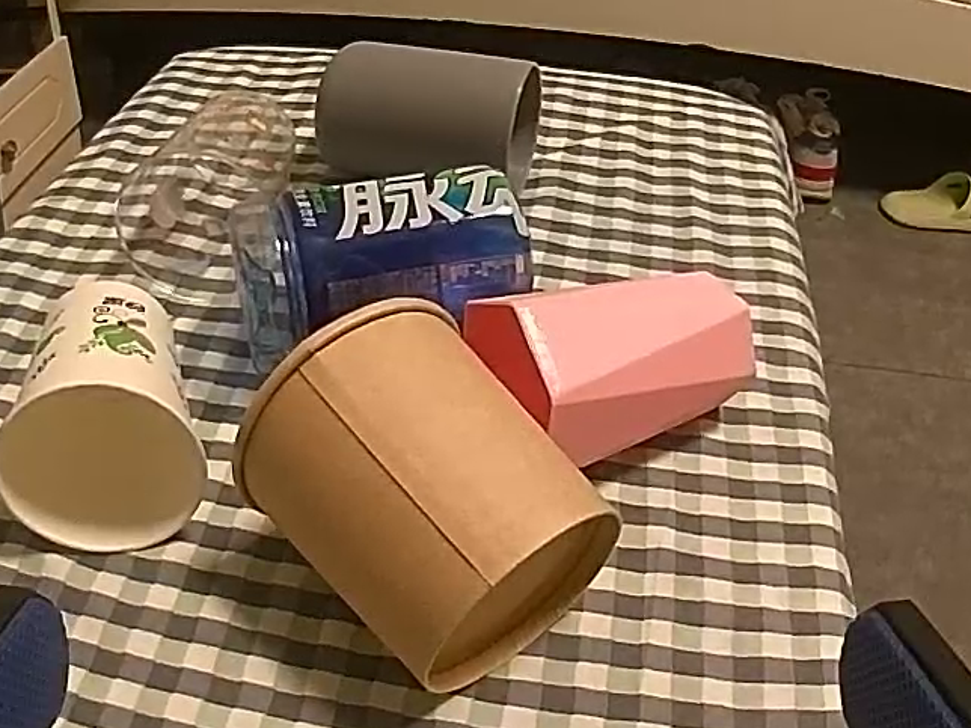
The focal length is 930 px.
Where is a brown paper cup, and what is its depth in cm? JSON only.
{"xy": [395, 464], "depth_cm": 24.0}
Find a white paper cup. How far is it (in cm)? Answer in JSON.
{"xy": [101, 458], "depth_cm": 28.1}
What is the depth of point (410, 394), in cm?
25.3
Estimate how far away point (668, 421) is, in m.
0.327
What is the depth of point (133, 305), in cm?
32.3
